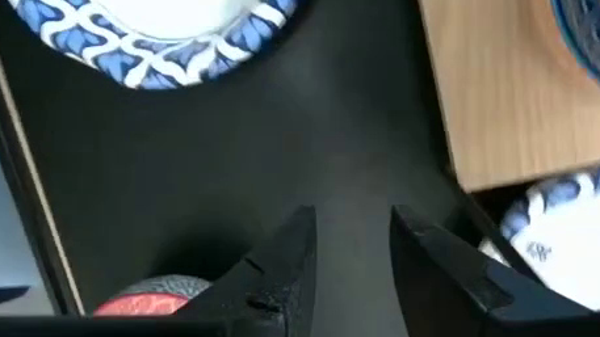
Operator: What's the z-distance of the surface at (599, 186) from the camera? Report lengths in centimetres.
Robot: 21.5 centimetres
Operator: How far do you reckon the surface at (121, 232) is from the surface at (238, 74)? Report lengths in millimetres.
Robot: 142 millimetres
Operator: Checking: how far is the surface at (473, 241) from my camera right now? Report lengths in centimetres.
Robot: 27.0 centimetres
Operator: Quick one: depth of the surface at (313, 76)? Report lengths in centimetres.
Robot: 26.5 centimetres
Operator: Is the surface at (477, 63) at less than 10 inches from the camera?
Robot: yes
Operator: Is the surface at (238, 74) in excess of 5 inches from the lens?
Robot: yes
